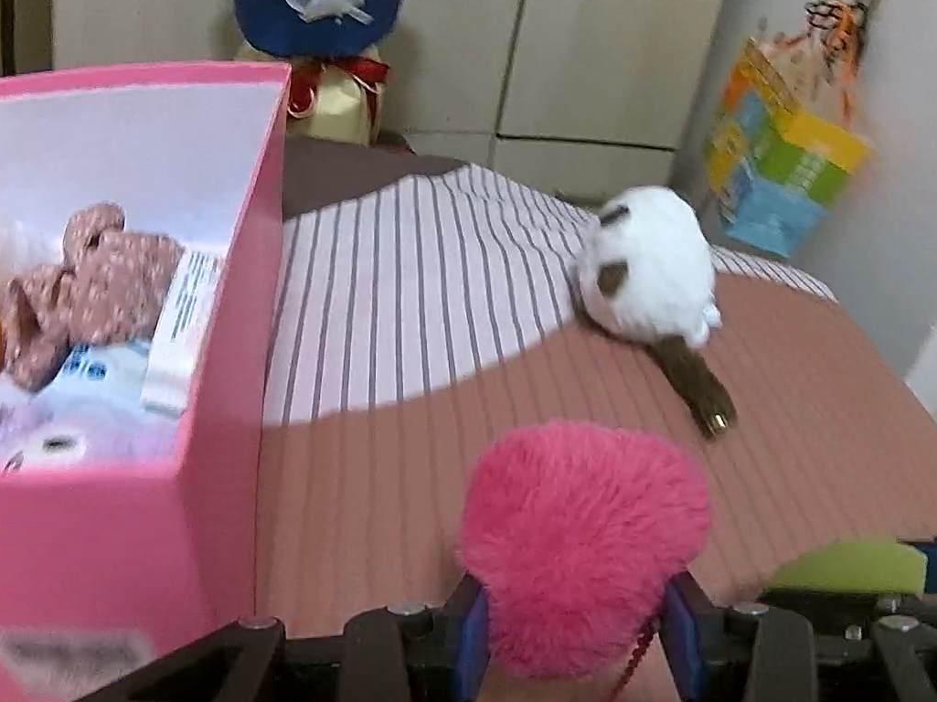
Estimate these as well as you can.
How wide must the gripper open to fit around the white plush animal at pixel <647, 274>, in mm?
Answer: 72 mm
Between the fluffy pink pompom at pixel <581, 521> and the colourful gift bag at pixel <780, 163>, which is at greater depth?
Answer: the colourful gift bag
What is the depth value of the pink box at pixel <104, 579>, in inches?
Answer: 4.4 in
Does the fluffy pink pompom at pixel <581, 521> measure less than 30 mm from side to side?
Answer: no
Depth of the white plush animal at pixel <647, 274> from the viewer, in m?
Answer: 0.333 m
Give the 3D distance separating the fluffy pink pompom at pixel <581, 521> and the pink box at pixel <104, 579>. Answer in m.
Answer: 0.100 m
